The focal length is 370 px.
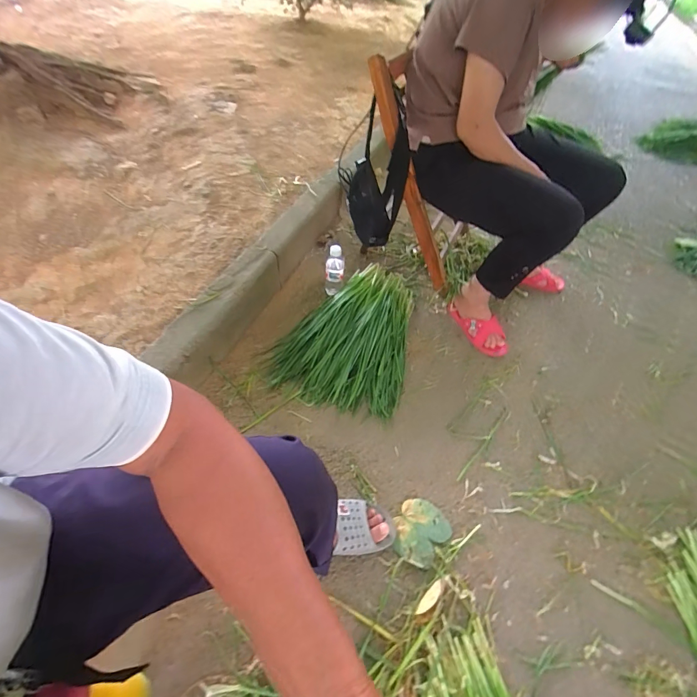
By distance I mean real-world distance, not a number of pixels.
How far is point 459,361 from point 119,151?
4.930ft

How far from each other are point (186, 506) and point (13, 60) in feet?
7.156

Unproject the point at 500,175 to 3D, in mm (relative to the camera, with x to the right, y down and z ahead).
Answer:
(357, -408, 871)

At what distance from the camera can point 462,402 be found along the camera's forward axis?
3.221 ft

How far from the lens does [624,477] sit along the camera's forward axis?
0.878 meters

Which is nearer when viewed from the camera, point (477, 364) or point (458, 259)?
point (477, 364)

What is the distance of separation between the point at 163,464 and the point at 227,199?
1260mm

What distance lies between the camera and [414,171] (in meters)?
1.021

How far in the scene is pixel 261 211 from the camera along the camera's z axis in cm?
130.3

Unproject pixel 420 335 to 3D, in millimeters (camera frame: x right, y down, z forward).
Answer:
(219, -39, 1117)

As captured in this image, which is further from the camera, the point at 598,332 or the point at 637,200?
the point at 637,200

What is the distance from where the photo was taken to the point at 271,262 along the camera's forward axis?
1.086 metres

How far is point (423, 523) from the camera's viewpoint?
778mm

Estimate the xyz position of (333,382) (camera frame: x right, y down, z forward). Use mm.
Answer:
(-40, 87, 960)

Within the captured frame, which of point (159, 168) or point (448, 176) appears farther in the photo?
point (159, 168)

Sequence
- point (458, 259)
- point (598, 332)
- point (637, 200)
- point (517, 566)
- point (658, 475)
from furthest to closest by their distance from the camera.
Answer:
1. point (637, 200)
2. point (458, 259)
3. point (598, 332)
4. point (658, 475)
5. point (517, 566)

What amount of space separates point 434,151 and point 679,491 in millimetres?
1015

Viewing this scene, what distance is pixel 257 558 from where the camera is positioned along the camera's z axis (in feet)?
0.826

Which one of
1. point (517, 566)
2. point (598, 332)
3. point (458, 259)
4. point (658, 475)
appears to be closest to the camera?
point (517, 566)

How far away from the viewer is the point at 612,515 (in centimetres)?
82.2

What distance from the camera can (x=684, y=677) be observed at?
2.120 feet

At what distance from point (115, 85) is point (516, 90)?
75.73 inches

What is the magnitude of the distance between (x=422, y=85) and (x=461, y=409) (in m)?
0.838
